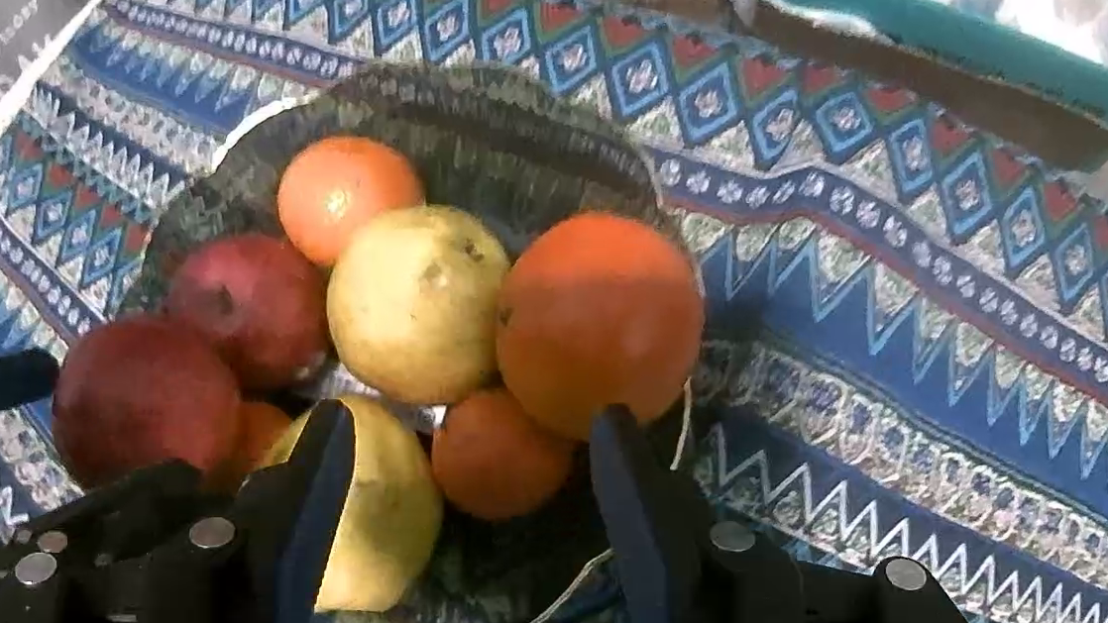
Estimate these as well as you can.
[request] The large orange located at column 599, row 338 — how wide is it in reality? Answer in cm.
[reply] 6 cm
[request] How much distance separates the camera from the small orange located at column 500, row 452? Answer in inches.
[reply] 7 in
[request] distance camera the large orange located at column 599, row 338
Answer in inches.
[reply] 6 in
